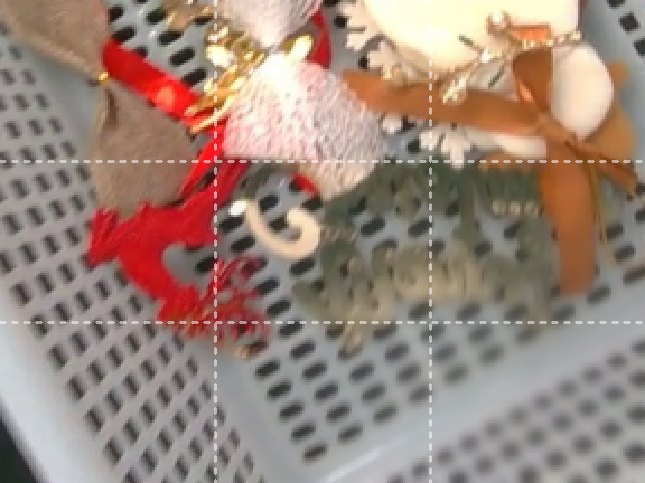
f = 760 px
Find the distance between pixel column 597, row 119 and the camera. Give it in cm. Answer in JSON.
{"estimate_cm": 27.8}
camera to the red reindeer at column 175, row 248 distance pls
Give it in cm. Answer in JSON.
{"estimate_cm": 28.9}
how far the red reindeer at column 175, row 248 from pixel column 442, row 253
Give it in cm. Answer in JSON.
{"estimate_cm": 10.3}
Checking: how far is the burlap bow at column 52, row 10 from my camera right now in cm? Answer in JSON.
{"estimate_cm": 27.3}
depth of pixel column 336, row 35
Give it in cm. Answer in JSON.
{"estimate_cm": 29.0}
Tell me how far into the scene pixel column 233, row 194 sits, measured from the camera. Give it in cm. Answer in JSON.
{"estimate_cm": 29.1}
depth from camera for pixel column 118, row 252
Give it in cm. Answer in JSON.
{"estimate_cm": 25.5}
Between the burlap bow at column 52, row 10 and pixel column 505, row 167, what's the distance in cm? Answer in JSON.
{"estimate_cm": 18.2}
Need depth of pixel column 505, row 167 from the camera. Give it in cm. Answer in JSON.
{"estimate_cm": 29.1}
